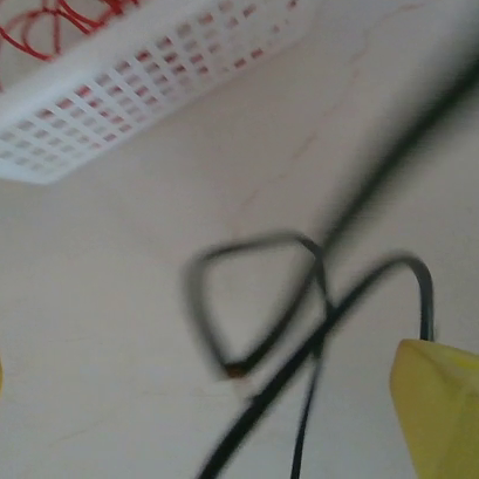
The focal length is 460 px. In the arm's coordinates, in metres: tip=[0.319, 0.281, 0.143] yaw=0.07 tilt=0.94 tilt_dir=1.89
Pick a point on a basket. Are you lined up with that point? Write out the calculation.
Basket: pixel (110, 93)
Where the gripper would land if lowered straight down: (284, 388)
Offset right in the image ≈ -0.060 m
Offset up in the image ≈ 0.122 m
Image right, in the arm's axes = (cos(yaw), sin(yaw)) = (cos(0.07), sin(0.07)) = (0.998, 0.070)
Image up, in the arm's axes = (-sin(yaw), cos(yaw)) = (-0.070, 0.998)
Move = offset right × image right + offset up × image up = -0.060 × (0.998, 0.070) + 0.122 × (-0.070, 0.998) = (-0.068, 0.118) m
New position = tip + move = (0.319, 0.281) + (-0.068, 0.118) = (0.251, 0.399) m
Distance to move = √((-0.068)² + 0.118²) = 0.136 m
Lined up (within 0.02 m)? 0.136 ≥ 0.02, so no
